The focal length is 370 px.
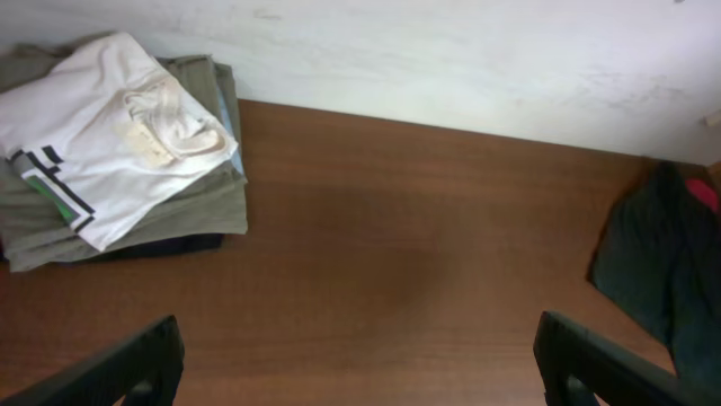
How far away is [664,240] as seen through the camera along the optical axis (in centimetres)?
75.4

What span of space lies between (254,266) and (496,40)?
475 millimetres

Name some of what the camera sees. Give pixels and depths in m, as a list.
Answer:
- wall (451, 56): 0.554 m
- T-shirt (107, 140): 0.440 m
- folded trousers (193, 209): 0.480 m

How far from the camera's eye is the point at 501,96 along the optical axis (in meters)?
0.644

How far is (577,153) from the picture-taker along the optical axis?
802mm

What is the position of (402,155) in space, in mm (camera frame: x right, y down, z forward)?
(75, -89, 662)

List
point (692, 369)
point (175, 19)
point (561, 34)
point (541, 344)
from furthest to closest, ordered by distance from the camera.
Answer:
point (692, 369)
point (561, 34)
point (175, 19)
point (541, 344)

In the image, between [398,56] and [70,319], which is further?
[398,56]

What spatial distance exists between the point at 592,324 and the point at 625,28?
47.2cm

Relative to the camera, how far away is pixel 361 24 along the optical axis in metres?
0.494

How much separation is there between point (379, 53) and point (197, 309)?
435 millimetres

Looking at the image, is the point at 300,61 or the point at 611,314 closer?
the point at 300,61

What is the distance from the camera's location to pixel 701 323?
683 mm

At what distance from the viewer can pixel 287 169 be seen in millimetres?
585

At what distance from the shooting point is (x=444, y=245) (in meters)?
0.608

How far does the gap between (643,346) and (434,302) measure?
405mm

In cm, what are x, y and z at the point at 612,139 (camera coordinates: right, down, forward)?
(54.6, -14.1, 78.8)

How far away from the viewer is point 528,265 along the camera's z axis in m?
0.639
